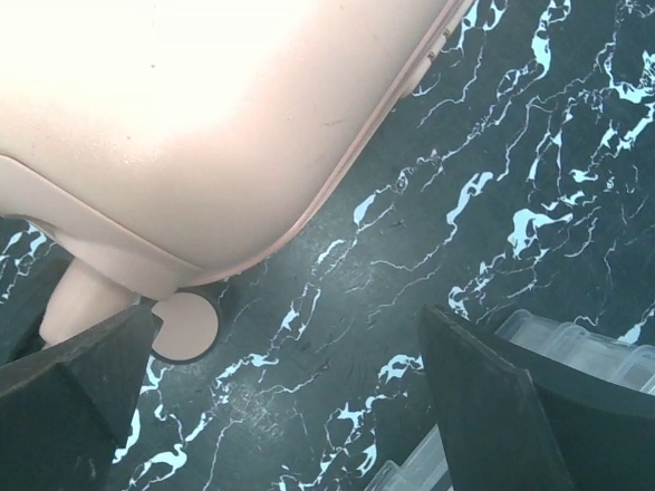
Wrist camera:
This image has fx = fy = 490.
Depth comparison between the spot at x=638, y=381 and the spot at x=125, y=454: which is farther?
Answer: the spot at x=125, y=454
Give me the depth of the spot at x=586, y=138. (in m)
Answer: 0.400 m
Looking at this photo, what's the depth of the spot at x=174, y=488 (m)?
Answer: 0.357 m
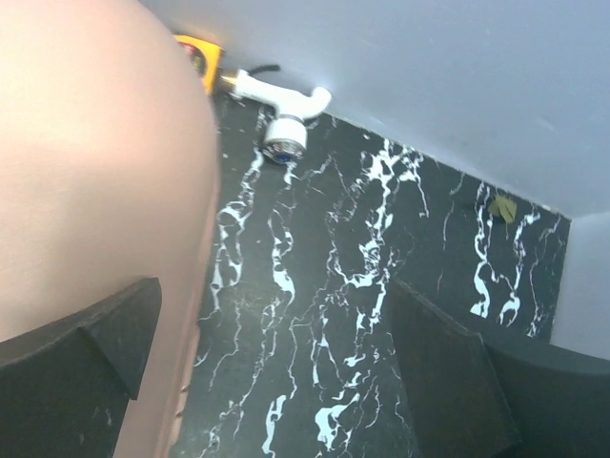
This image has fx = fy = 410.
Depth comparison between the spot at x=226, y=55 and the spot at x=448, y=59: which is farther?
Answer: the spot at x=226, y=55
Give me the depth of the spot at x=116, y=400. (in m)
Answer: 0.106 m
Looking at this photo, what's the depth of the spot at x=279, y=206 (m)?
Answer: 0.396 m
